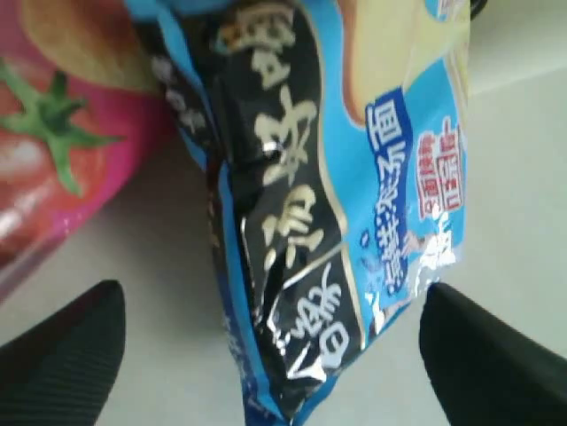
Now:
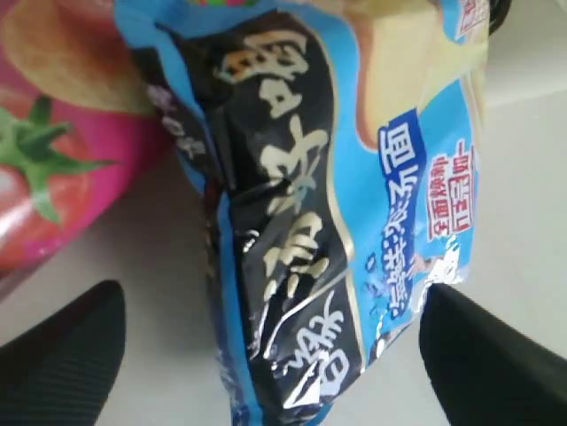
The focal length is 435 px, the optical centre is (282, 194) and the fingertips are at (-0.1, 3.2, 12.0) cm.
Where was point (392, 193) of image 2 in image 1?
[381, 169]
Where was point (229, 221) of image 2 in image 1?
[228, 188]
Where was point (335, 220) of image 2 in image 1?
[328, 193]
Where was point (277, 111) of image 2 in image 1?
[268, 81]
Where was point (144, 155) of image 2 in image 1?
[151, 133]
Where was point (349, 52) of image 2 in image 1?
[334, 25]
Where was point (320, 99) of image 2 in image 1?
[307, 71]
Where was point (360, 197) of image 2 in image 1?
[350, 172]
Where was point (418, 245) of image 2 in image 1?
[411, 223]
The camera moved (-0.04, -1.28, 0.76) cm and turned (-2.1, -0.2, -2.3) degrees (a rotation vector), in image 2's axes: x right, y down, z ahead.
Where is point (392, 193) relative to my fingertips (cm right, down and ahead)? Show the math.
In image 1: (381, 169)
Lens distortion: small
Without the rotation = (381, 169) rotated by (2.1, 0.2, 2.3) degrees = (384, 157)
Parallax in y = 157 - 193 = -36 px
Pixels from centre = 157 - 194 = -37 px
Depth = (focal length * move down - pixels from centre * move ahead) / parallax = (435 * (-1.28) - (-37) * 0.76) / (-36) = (-556.8 - (-28.12)) / (-36) = -528.68 / (-36) = 14.7 cm
Right of the camera = (x - centre x) * depth / focal length = (392 - 282) * 14.7 / 435 = 3.7 cm
Down from the camera = (y - centre y) * depth / focal length = (193 - 194) * 14.7 / 435 = 0.0 cm
From the fingertips = (right, down, depth) - fingertips = (3.7, 0.0, 14.7) - (-0.1, 3.2, 12.0) = (3.8, -3.2, 2.7) cm
Would closing now pinch that exact spot? no
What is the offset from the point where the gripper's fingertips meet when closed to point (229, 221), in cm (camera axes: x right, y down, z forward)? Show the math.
In image 1: (228, 188)
Lens distortion: small
Without the rotation = (228, 188) rotated by (2.1, 0.2, 2.3) degrees = (230, 170)
Parallax in y = 170 - 221 = -51 px
Pixels from centre = 170 - 194 = -24 px
Depth = (focal length * move down - pixels from centre * move ahead) / parallax = (435 * (-1.28) - (-24) * 0.76) / (-51) = (-556.8 - (-18.24)) / (-51) = -538.56 / (-51) = 10.6 cm
Right of the camera = (x - centre x) * depth / focal length = (229 - 282) * 10.6 / 435 = -1.3 cm
Down from the camera = (y - centre y) * depth / focal length = (221 - 194) * 10.6 / 435 = 0.7 cm
From the fingertips = (right, down, depth) - fingertips = (-1.3, 0.7, 10.6) - (-0.1, 3.2, 12.0) = (-1.2, -2.5, -1.4) cm
Would closing now pinch that exact spot? no
